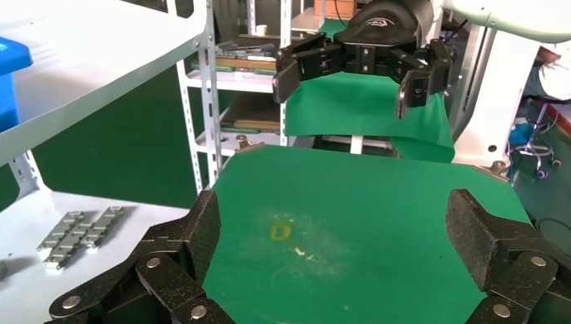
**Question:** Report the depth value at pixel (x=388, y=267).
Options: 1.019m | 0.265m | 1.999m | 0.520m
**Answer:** 0.520m

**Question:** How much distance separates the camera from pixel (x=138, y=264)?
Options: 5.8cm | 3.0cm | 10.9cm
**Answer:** 10.9cm

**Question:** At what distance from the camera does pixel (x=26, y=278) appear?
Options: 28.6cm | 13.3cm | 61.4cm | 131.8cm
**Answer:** 61.4cm

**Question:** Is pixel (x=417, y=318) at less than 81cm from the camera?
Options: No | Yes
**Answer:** Yes

